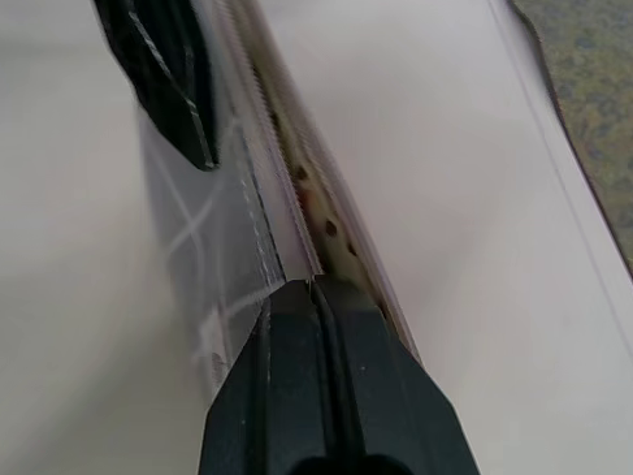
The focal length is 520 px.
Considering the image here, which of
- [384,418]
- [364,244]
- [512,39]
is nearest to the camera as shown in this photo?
[384,418]

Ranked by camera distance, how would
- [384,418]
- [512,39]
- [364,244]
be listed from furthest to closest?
[512,39], [364,244], [384,418]

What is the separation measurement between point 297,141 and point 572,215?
0.272 m

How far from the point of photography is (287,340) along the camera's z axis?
0.072m

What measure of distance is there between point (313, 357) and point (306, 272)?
0.033 meters

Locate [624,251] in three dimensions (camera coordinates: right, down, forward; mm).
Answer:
(191, 9, 327)

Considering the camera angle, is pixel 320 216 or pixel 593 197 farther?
pixel 593 197

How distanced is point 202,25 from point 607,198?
0.316m

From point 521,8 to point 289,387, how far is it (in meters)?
0.430

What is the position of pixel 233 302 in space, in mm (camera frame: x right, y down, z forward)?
(-21, 16, 129)

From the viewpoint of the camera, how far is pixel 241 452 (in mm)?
60

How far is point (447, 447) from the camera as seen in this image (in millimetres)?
63

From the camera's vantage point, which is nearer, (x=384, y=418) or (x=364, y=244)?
(x=384, y=418)

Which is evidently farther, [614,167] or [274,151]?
[614,167]

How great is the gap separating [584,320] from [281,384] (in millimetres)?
271

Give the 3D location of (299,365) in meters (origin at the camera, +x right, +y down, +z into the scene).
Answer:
(-0.002, 0.017, 0.069)

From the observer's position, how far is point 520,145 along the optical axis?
1.125ft

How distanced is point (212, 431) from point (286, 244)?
0.153 ft

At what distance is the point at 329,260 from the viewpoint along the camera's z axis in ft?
0.333

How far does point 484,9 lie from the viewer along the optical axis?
0.405 metres

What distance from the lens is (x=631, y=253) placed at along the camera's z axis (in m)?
0.328

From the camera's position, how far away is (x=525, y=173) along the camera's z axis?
0.331 meters

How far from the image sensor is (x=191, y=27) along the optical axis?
0.115 meters
